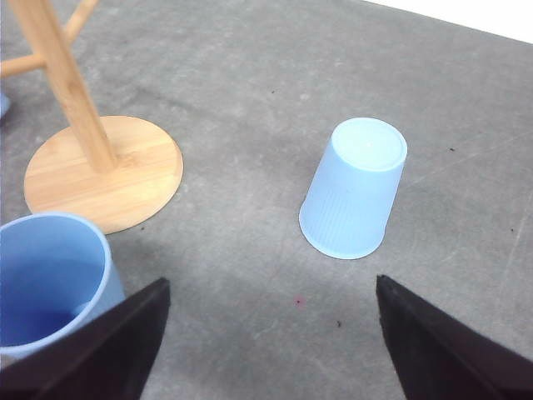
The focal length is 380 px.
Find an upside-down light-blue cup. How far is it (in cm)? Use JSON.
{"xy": [355, 189], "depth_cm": 28.1}
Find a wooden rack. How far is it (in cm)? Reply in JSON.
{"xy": [67, 92], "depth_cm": 28.7}
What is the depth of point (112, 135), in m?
0.398
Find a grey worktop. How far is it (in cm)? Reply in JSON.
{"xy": [249, 75], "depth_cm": 49.5}
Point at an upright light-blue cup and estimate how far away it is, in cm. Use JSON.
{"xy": [50, 279], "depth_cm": 26.4}
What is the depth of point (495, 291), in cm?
33.3
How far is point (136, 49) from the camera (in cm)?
51.5
